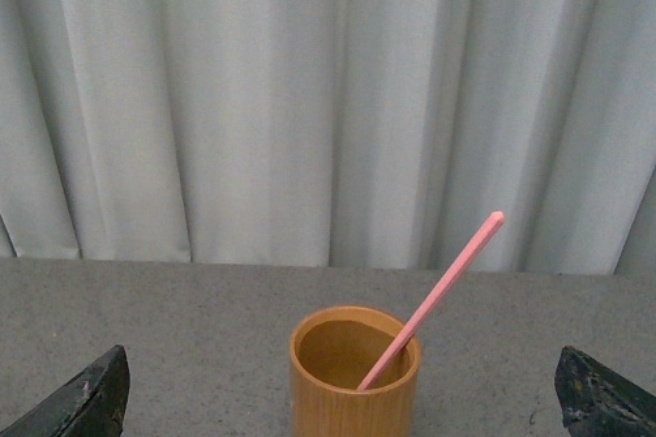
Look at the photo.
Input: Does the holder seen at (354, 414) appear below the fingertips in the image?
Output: yes
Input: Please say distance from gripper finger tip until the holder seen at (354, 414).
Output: approx. 21.9 cm
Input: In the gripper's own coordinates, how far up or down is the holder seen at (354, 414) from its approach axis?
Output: down 16.8 cm
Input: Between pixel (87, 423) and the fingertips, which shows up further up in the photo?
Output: the fingertips
